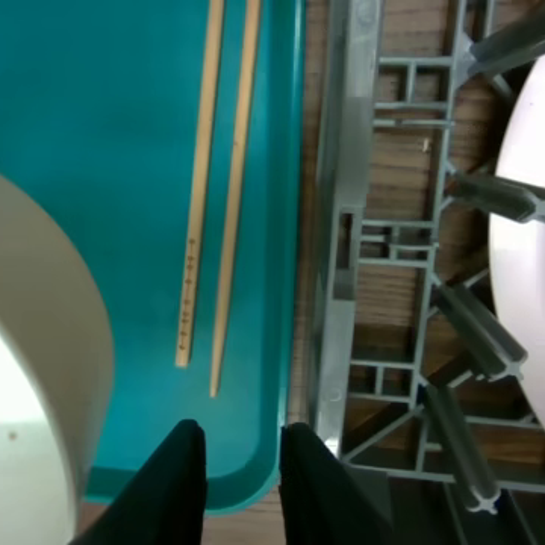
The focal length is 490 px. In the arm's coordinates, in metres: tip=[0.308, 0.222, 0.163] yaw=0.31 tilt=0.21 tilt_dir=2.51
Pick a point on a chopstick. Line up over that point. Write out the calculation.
Chopstick: at (250, 43)
Where the gripper would land: (282, 263)
Gap right in the picture ≈ -0.019 m
Gap up in the picture ≈ 0.102 m
Picture right, in the arm's axes = (cos(yaw), sin(yaw)) = (cos(0.31), sin(0.31)) = (0.952, 0.305)
Picture up, in the arm's axes = (-sin(yaw), cos(yaw)) = (-0.305, 0.952)
Move = gap right × picture right + gap up × picture up = -0.019 × (0.952, 0.305) + 0.102 × (-0.305, 0.952) = (-0.049, 0.091) m
Target = tip + move = (0.308, 0.222) + (-0.049, 0.091) = (0.259, 0.313) m
Distance to move = √((-0.049)² + 0.091²) = 0.103 m
Lined up before the move (within 0.02 m)? 0.103 ≥ 0.02, so no
